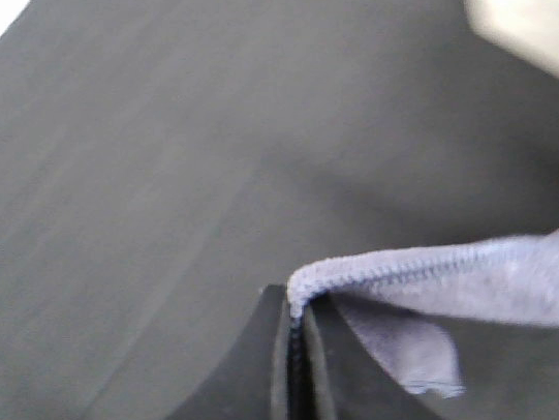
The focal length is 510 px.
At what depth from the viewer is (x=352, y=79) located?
428mm

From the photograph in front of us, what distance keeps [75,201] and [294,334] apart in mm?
438

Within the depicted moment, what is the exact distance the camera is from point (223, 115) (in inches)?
18.24

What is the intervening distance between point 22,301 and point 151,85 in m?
0.233

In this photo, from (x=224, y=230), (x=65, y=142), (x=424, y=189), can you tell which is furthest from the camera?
(x=65, y=142)

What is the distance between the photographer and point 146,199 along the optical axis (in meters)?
0.461

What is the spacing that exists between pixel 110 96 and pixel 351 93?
25.7cm

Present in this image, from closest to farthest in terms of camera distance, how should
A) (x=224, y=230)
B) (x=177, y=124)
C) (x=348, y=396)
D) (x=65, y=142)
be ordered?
(x=348, y=396) < (x=224, y=230) < (x=177, y=124) < (x=65, y=142)

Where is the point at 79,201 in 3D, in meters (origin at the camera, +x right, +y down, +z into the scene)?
(-0.189, -0.009, 0.489)

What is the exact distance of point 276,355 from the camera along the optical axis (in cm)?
8.7

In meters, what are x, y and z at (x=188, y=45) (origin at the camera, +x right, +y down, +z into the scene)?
(-0.092, -0.167, 0.512)

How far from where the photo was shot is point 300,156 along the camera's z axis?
0.420 meters

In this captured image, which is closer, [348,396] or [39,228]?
[348,396]

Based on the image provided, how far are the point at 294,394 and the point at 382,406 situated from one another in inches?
1.38

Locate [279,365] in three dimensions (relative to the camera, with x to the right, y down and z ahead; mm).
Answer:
(0, 25, 84)

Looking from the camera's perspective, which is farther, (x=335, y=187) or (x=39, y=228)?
(x=39, y=228)

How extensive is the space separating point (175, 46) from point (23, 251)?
0.812ft

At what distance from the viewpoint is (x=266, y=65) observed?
46.6 centimetres

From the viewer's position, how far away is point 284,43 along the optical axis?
1.532 ft

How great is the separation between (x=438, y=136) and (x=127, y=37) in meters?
0.355

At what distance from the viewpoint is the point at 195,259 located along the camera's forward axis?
0.422 m

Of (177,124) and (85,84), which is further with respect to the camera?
(85,84)

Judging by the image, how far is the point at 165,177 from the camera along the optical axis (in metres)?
0.462
